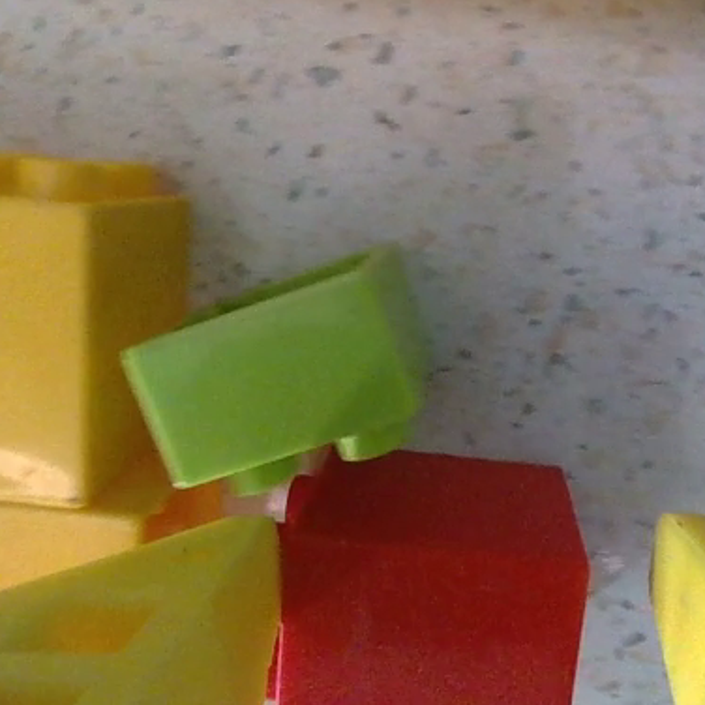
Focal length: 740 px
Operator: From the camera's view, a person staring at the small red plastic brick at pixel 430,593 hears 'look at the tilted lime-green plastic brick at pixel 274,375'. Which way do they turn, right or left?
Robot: Left.
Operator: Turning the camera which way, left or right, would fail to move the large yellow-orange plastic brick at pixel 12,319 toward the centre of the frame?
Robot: Right.
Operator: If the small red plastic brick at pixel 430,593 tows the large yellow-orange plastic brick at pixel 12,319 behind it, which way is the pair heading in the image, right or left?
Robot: Right.
